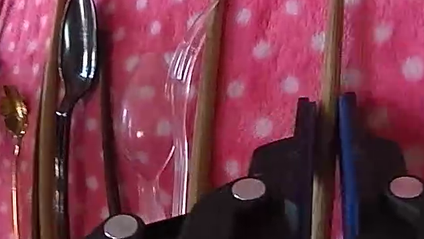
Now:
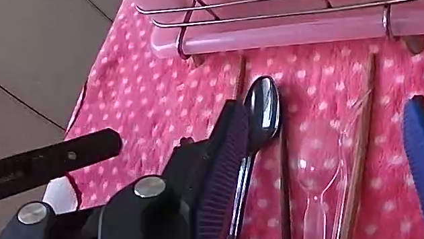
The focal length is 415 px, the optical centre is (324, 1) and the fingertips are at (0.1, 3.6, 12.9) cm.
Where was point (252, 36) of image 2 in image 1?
out of view
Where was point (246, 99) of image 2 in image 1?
[62, 25]
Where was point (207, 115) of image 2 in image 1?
[33, 48]
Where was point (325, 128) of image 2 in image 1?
[158, 66]
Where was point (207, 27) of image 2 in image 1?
out of view
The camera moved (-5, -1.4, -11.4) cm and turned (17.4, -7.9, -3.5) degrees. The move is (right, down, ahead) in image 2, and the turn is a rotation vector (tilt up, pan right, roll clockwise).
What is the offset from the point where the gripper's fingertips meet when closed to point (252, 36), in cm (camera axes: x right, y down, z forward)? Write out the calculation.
Match in image 1: out of view, so can't triangulate
Depth by eye ≈ 30.0 cm
Right of the camera = (x - centre x) × depth / focal length = (252 - 324) × 30.0 / 415 = -5.2 cm
Down from the camera = (y - centre y) × depth / focal length = (36 - 1) × 30.0 / 415 = 2.5 cm
Offset = (right, down, depth) - fingertips = (-5.2, 2.5, 30.0) - (0.1, 3.6, 12.9) = (-5.3, -1.1, 17.1) cm
Would the fingertips close on that exact spot? no
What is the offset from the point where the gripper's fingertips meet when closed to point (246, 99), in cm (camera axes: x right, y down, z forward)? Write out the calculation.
Match in image 1: (62, 25)
Lens distortion: too large to triangulate
Depth by eye ≈ 29.7 cm
Right of the camera ≈ -5.8 cm
Down from the camera ≈ 7.3 cm
Offset = (right, down, depth) - fingertips = (-5.8, 7.3, 29.7) - (0.1, 3.6, 12.9) = (-5.9, 3.7, 16.8) cm
Would the fingertips close on that exact spot? no
